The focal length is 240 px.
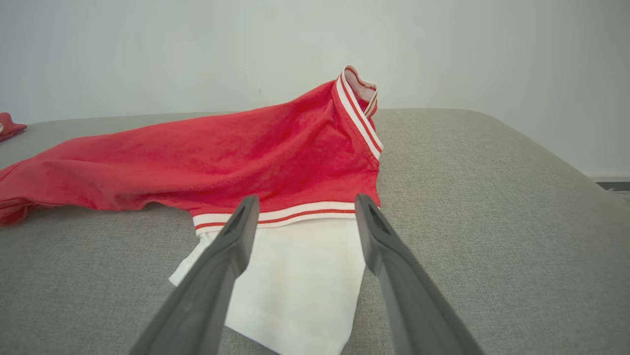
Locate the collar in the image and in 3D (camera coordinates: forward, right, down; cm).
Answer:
(357,98), at (26.6, 4.8, -10.8)

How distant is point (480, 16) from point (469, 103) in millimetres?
195

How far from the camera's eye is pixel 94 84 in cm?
60.1

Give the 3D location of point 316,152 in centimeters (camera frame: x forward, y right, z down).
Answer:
(23.5, 0.2, -4.3)

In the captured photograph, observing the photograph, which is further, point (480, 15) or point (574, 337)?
point (480, 15)

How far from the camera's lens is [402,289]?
0.223ft

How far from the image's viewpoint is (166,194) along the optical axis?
210 millimetres

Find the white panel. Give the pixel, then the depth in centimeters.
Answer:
(295, 275), 17.9 centimeters

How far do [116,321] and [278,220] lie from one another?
0.448 ft

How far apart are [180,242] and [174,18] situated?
0.58m

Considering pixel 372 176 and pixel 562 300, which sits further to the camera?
pixel 372 176

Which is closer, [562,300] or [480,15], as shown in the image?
[562,300]

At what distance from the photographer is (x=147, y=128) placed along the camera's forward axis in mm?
235

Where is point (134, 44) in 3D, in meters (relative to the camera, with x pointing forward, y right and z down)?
(0.550, -0.430, -0.362)

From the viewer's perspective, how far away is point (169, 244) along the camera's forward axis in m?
0.20

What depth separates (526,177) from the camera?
269 mm

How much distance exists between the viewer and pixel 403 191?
24.5cm

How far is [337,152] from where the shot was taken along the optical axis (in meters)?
0.24

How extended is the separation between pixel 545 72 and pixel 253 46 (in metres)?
0.73

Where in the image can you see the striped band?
[295,213]
